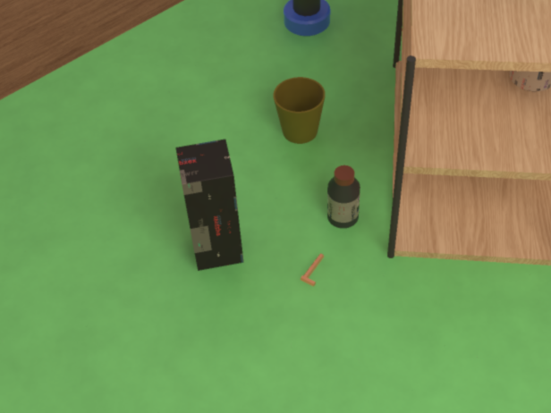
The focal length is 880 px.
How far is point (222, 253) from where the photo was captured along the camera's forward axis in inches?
51.20

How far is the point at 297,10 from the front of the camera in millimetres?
1638

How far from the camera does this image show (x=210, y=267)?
132.2cm

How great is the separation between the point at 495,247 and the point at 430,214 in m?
0.109

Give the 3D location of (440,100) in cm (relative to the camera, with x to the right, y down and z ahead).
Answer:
(23.2, -14.9, 124.9)

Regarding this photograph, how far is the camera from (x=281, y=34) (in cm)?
166.4

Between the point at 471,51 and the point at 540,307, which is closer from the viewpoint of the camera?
the point at 471,51

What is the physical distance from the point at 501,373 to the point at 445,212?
274 millimetres

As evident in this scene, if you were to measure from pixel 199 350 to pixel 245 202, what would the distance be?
276 mm

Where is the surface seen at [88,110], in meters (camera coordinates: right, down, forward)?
(-0.332, -0.171, 1.554)

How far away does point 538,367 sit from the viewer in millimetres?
1199

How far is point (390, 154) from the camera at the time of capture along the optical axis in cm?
145.8

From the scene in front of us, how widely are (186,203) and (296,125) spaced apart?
31.2 cm

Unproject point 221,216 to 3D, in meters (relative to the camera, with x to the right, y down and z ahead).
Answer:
(-0.076, 0.014, 1.236)

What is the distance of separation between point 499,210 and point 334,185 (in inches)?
10.33

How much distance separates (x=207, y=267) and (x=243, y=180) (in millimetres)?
184

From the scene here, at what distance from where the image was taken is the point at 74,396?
1.196m

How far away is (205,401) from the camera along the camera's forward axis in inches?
46.63

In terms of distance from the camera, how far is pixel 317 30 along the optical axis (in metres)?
1.648
